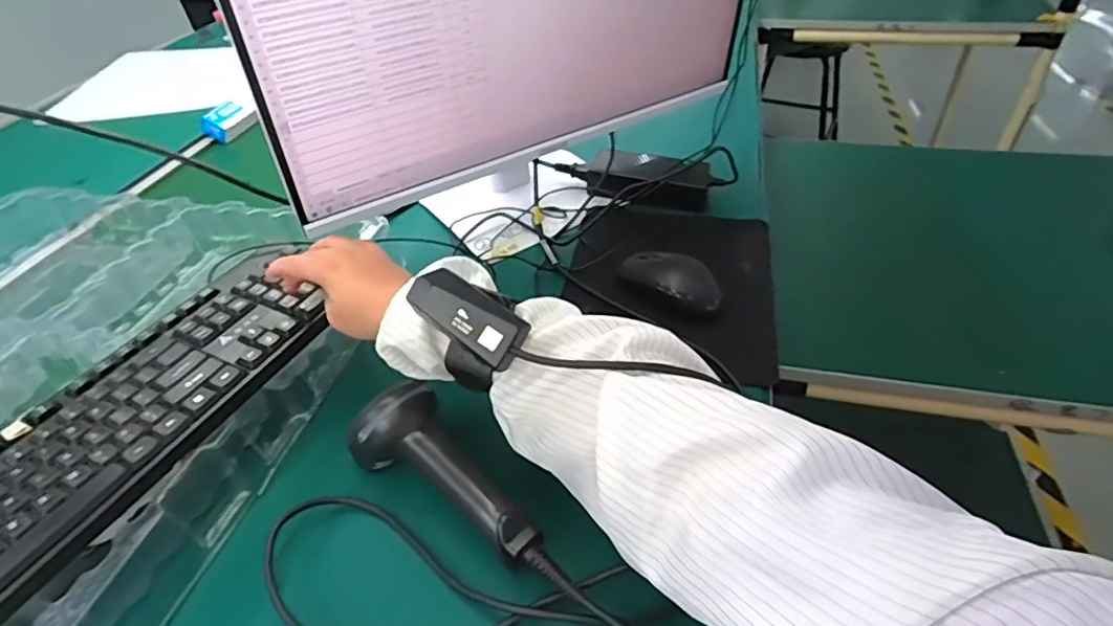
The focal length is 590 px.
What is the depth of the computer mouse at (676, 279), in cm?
59.0
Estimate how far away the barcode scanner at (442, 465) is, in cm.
40.7
